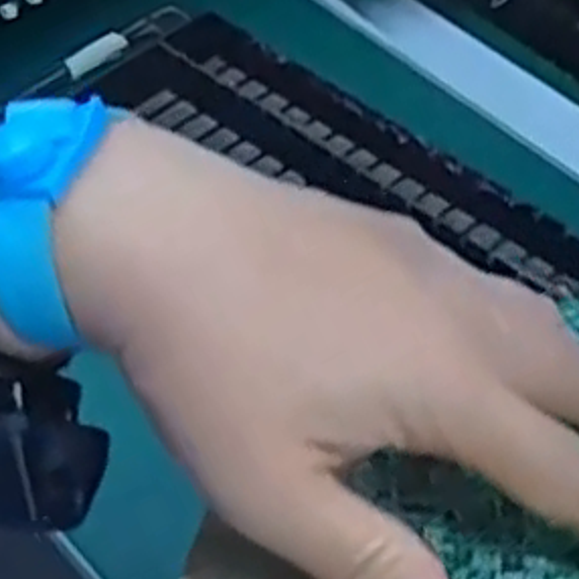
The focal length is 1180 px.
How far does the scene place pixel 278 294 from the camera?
26.9 cm

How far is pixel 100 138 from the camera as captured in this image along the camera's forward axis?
0.290m

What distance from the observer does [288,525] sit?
27.1 cm

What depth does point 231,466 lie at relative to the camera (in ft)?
0.878

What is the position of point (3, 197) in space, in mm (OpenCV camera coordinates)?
(-66, -21, 280)

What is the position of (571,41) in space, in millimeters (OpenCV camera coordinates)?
(160, -140, 663)

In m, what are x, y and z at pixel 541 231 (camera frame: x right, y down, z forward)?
(0.114, -0.026, 0.528)

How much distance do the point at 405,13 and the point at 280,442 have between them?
43.4 cm

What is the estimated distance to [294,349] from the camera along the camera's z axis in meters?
0.269

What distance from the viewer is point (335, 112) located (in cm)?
61.7

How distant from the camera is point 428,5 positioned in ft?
2.155

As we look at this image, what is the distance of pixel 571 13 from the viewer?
674 millimetres

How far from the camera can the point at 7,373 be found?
31.5 cm
